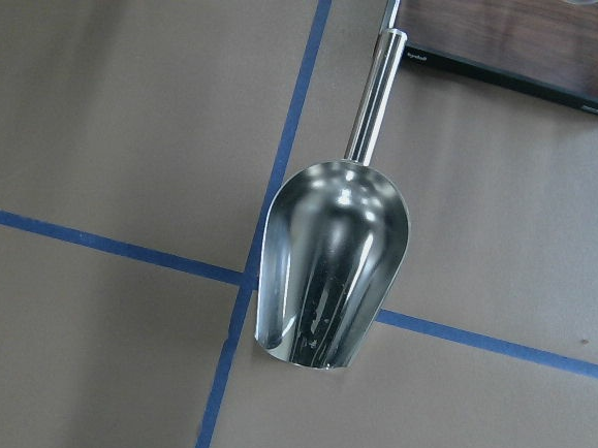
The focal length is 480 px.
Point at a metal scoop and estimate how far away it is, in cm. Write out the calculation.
Location: (336, 236)
Edges: (283, 186), (405, 206)
Span in the image = sqrt((405 - 283)**2 + (206 - 186)**2) = 124 px
True span ~ 8.2 cm
Depth = focal length * true span / span in the image = 480 * 8.2 / 124 = 31.7 cm
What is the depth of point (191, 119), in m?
0.363
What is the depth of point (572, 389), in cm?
35.6
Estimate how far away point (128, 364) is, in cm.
33.8
